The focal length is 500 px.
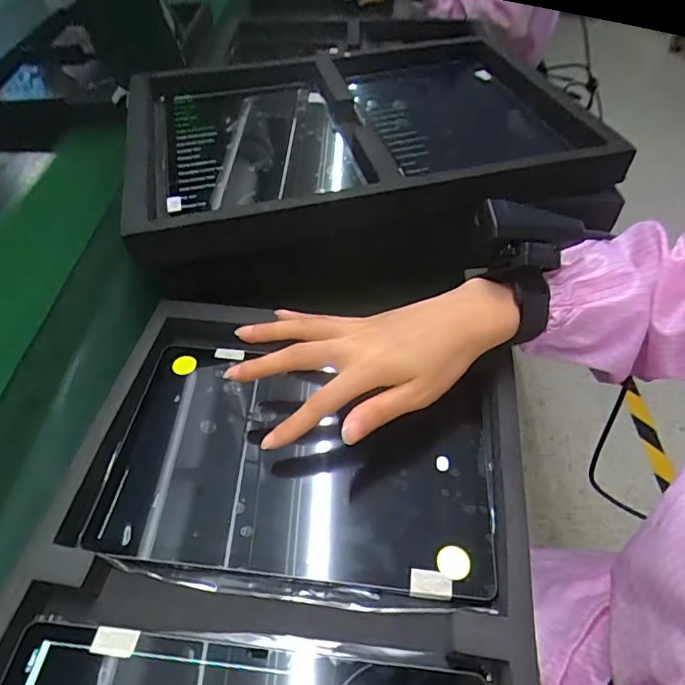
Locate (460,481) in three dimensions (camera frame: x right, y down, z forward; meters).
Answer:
(0.078, 0.093, 0.334)

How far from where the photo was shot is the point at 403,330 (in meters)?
0.33

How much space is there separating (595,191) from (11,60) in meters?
0.96

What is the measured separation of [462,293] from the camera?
0.35 meters

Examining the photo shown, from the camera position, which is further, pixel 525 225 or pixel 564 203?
pixel 564 203

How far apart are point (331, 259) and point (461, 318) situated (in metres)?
0.15

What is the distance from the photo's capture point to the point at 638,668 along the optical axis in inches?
10.76

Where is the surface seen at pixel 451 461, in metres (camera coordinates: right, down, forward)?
(0.075, 0.082, 0.345)

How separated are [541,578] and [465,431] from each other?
23.5 cm

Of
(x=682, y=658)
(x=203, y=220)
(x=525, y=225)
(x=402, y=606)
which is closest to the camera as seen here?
(x=682, y=658)

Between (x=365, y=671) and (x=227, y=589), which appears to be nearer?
(x=365, y=671)

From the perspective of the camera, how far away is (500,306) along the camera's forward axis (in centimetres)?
33.8

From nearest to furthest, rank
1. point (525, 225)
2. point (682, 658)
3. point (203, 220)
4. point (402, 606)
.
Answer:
point (682, 658) → point (402, 606) → point (525, 225) → point (203, 220)

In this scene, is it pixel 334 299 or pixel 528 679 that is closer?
pixel 528 679

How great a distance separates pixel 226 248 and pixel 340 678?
1.001 feet

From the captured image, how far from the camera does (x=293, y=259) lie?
43.2cm

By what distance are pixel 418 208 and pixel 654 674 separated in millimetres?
334

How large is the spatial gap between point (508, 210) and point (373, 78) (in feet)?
1.07

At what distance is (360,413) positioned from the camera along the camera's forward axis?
1.008ft

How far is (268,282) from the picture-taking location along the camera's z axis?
44.5 cm

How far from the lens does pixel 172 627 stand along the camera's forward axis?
28.4 centimetres

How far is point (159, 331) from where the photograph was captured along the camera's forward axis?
0.41m

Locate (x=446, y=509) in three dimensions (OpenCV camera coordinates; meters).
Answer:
(0.066, 0.107, 0.322)
